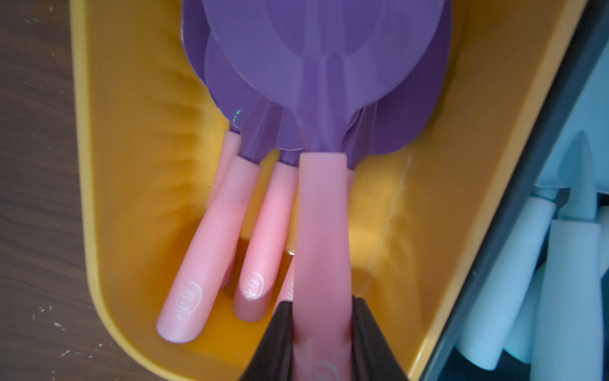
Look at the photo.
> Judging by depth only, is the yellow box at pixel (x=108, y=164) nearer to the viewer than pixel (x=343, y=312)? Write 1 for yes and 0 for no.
0
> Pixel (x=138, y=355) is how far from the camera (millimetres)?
115mm
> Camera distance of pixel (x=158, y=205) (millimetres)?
130mm
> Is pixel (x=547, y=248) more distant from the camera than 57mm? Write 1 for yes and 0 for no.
1
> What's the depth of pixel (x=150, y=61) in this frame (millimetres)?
106mm
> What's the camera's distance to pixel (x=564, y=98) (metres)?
0.08m
